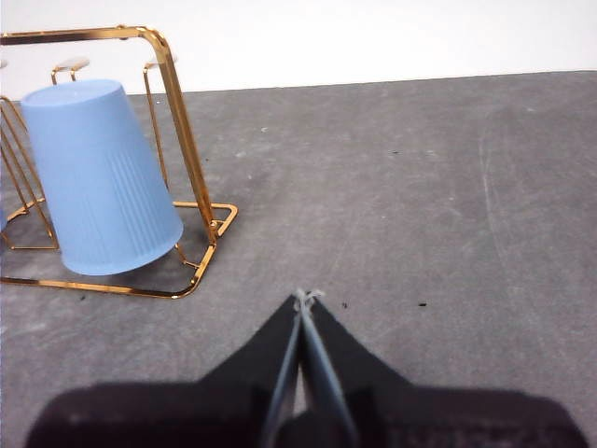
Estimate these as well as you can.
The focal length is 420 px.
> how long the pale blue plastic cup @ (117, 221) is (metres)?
About 0.119 metres
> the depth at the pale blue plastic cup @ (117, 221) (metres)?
About 0.259 metres
